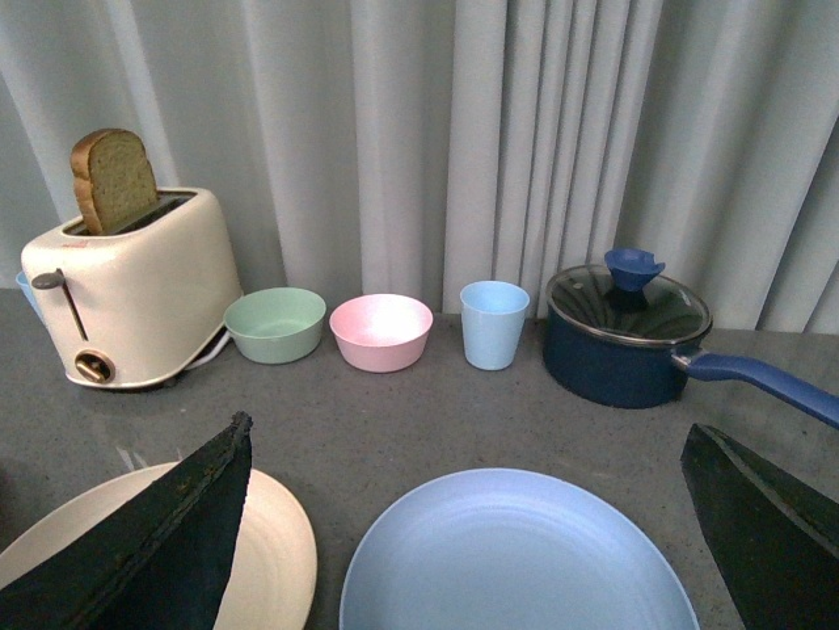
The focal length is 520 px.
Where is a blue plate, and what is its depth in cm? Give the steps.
Location: (517, 563)
Edge pixels: (357, 549), (657, 549)
Size in the image = 657 − 357 = 300 px
True size ≈ 20.9 cm
Depth = focal length × true size ÷ size in the image = 520 × 20.9 ÷ 300 = 36.2 cm
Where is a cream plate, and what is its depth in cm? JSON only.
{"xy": [283, 550], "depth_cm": 37.0}
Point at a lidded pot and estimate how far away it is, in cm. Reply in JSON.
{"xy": [627, 335], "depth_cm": 49.0}
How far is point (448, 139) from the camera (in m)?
0.613
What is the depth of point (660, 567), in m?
0.352
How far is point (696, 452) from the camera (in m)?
0.096
